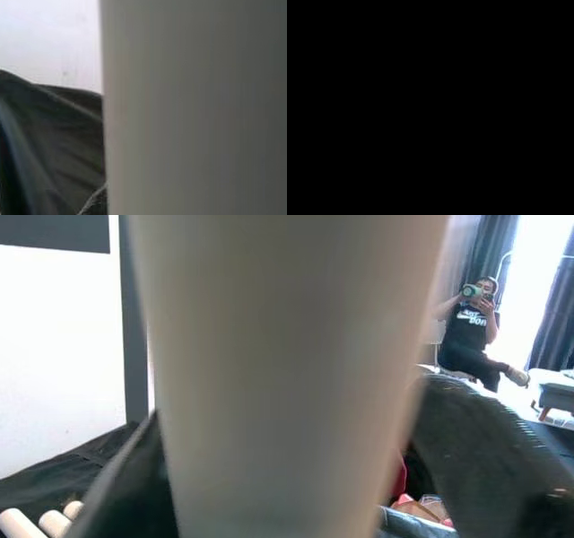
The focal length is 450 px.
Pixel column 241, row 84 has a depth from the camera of 5 centimeters.
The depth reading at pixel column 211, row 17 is 5 centimeters.
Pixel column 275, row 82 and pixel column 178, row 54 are 1 centimeter apart.
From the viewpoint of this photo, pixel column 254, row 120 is 5 centimeters away.
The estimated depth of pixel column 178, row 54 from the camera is 5 centimeters.
